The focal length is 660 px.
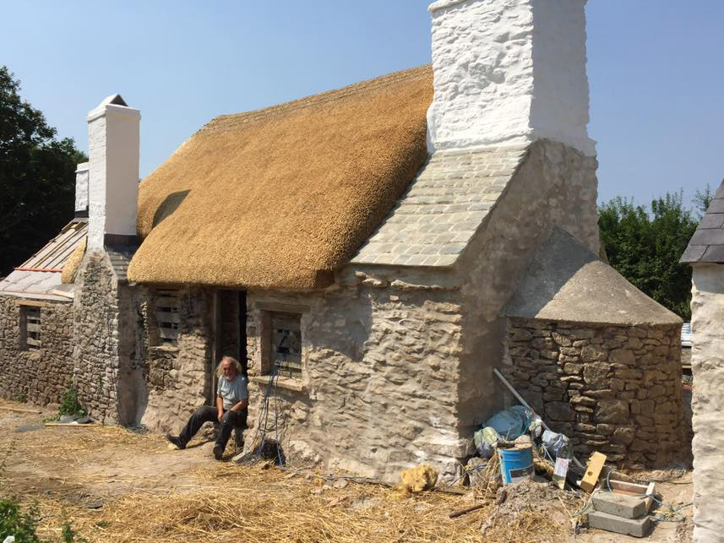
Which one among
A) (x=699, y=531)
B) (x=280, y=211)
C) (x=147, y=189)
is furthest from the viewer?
(x=147, y=189)

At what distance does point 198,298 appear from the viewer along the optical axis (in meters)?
10.1

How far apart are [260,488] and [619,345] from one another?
419cm

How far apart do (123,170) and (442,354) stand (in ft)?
24.2

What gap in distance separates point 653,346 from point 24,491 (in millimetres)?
7057

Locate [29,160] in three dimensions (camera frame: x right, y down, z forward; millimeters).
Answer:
(-12957, -4355, 25762)

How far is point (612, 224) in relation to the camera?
21.6 m

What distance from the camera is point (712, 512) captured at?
4844 millimetres

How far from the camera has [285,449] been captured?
849cm

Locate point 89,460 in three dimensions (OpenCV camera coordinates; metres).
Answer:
(-3.72, 2.58, 9.05)

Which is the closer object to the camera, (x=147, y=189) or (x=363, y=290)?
(x=363, y=290)

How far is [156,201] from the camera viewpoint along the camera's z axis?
12.1 meters

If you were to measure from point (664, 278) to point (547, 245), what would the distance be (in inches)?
511

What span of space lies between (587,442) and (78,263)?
983cm

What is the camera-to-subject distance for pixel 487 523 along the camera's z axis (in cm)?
585

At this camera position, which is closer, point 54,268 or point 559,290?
point 559,290

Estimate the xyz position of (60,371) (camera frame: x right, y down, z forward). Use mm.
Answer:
(-5671, 1889, 12453)

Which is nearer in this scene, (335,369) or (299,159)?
(335,369)

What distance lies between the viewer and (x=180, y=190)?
12039 millimetres

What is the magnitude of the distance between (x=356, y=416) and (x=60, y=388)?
24.1 ft

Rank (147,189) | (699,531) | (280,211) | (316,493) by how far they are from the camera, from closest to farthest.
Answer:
1. (699,531)
2. (316,493)
3. (280,211)
4. (147,189)

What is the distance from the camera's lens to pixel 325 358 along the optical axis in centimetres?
798

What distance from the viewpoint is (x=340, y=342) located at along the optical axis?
782 cm
